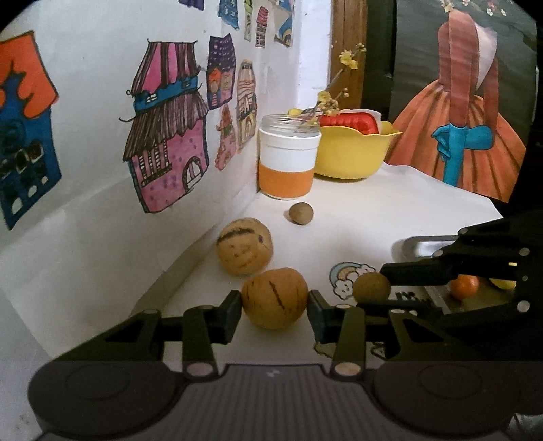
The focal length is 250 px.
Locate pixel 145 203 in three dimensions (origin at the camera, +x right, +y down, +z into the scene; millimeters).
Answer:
(-80, -20, 141)

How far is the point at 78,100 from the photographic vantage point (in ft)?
0.25

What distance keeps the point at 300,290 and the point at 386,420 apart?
0.372 ft

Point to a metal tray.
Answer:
[417, 244]

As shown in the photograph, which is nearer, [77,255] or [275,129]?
[77,255]

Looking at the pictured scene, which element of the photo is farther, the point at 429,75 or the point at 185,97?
the point at 429,75

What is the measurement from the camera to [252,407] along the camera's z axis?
44 millimetres

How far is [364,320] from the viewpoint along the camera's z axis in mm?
93

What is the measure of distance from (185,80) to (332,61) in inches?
18.02

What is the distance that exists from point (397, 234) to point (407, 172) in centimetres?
27.9

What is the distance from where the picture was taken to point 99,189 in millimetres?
107

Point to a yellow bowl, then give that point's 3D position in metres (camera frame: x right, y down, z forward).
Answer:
(353, 152), at (0.121, -0.126, 0.356)

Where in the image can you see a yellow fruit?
[502, 283]

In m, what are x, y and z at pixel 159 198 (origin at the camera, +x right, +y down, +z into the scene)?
(-0.075, -0.024, 0.152)

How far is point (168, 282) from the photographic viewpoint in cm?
18.5

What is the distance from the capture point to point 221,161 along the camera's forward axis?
0.21 metres

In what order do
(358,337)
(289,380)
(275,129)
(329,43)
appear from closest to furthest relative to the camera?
(289,380), (358,337), (275,129), (329,43)

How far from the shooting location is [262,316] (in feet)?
0.47

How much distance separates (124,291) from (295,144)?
0.831ft

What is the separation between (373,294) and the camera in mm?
157
